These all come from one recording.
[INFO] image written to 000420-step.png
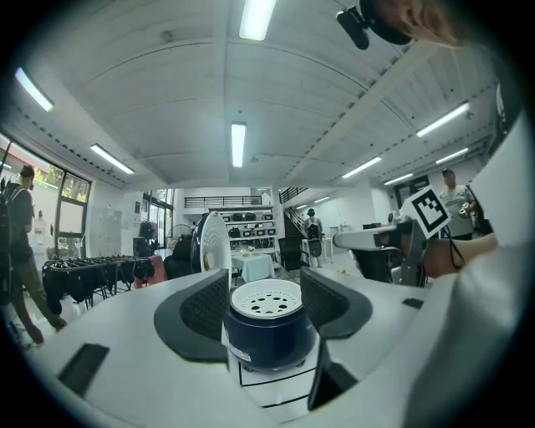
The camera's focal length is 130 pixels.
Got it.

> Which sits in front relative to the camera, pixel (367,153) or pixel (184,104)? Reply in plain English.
Pixel (184,104) is the nearer one.
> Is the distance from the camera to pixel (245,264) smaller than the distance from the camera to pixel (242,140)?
No.
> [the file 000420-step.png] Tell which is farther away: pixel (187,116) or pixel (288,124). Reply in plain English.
Farther: pixel (288,124)
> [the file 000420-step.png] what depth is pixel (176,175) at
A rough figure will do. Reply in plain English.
Roughly 10 feet.
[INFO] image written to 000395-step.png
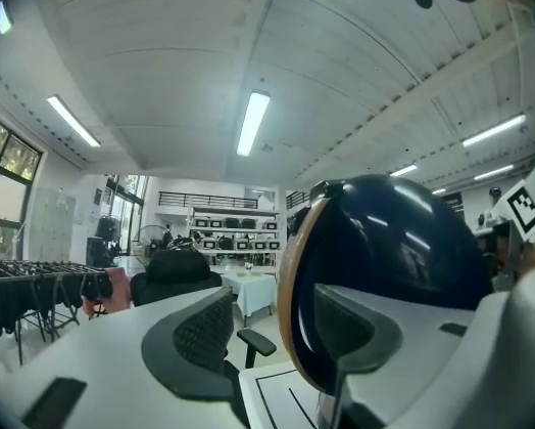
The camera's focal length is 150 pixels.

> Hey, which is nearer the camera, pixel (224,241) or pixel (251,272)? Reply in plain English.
Pixel (251,272), I think.
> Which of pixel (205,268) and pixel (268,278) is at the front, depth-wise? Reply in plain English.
Pixel (205,268) is nearer.
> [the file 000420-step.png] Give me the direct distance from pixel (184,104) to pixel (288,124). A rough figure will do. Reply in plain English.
It comes to 5 feet.
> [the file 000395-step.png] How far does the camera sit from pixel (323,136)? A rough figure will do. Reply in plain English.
It's 8 feet away.
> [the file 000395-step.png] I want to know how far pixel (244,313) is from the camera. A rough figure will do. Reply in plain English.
Roughly 6 feet.
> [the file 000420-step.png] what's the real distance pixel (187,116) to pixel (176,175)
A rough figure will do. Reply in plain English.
Straight line: 7 feet.
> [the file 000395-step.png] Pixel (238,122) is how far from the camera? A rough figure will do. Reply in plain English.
7 feet.
